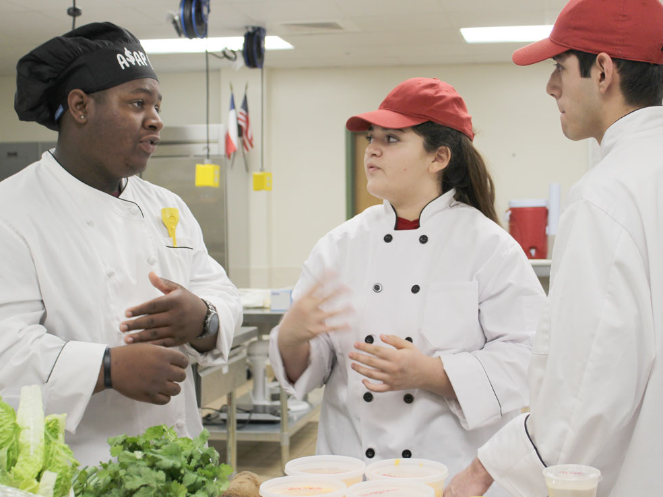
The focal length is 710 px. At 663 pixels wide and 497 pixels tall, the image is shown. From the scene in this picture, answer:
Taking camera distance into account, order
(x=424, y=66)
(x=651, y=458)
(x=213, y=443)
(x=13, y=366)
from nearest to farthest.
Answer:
1. (x=651, y=458)
2. (x=13, y=366)
3. (x=213, y=443)
4. (x=424, y=66)

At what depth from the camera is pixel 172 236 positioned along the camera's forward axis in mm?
1777

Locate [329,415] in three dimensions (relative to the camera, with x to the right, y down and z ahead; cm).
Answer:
(-1, 42, 177)

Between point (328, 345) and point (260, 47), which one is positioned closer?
point (328, 345)

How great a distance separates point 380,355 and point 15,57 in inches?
238

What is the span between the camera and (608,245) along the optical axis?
3.80 ft

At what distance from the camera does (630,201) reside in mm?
1170

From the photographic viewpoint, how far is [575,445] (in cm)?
116

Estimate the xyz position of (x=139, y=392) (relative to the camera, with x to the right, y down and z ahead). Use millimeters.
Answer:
(-388, 293, 1449)

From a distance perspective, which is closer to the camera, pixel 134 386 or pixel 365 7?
pixel 134 386

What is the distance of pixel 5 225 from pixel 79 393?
385 mm

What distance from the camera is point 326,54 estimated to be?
653 centimetres

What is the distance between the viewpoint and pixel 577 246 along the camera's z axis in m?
1.18

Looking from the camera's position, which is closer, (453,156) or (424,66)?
(453,156)

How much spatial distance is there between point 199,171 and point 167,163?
5.67ft

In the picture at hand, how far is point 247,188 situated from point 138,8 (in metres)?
2.43

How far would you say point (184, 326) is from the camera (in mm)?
1572

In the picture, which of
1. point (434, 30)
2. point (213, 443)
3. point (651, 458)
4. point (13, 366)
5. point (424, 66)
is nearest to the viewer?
point (651, 458)

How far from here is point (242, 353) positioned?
3737mm

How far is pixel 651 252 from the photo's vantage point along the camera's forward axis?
45.3 inches

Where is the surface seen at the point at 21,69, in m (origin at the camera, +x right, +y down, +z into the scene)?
(-0.69, -0.40, 1.59)

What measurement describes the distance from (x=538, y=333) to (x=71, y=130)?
3.65ft

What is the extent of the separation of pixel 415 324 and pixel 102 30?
101 cm
